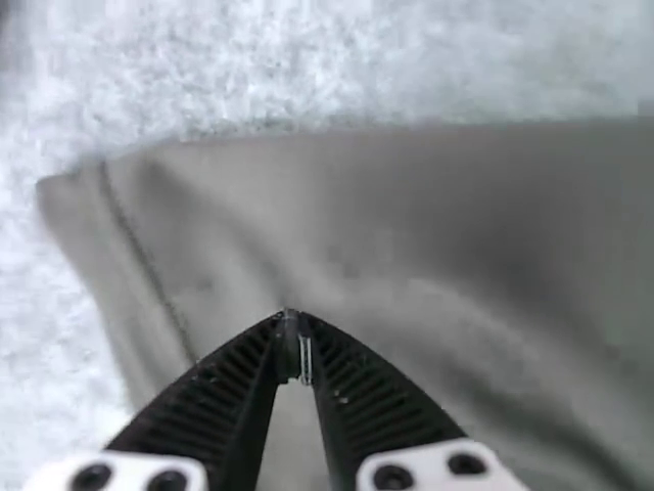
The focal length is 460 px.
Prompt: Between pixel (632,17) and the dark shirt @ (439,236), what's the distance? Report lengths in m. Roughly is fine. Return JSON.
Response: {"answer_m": 0.07}

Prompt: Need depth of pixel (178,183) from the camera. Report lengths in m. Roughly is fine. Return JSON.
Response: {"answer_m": 0.13}

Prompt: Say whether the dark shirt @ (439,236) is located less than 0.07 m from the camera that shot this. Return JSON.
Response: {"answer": false}

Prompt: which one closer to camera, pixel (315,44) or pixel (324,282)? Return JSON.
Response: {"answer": "pixel (315,44)"}

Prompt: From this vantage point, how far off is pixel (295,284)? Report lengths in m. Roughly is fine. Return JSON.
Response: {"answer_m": 0.14}

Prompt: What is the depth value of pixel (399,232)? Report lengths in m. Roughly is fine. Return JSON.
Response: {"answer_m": 0.14}

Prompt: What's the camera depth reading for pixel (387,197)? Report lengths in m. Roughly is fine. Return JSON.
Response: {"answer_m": 0.13}

